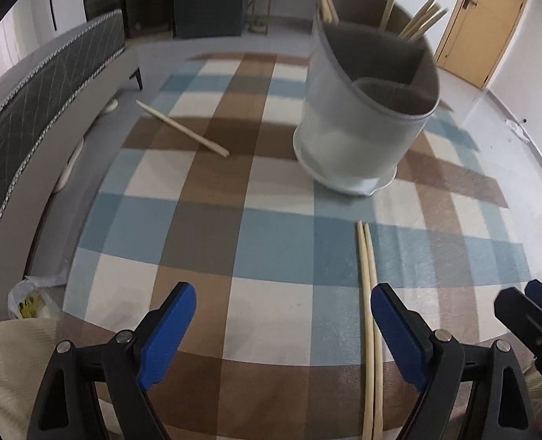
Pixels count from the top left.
Query: Nearer to camera: point (450, 163), or point (348, 45)?
Result: Point (348, 45).
Query: closest to cam between point (326, 339) and point (485, 248)?
Result: Point (326, 339).
Query: Report the point-to-point distance between point (485, 248) and point (218, 33). A rough figure will do.
Result: 73 inches.
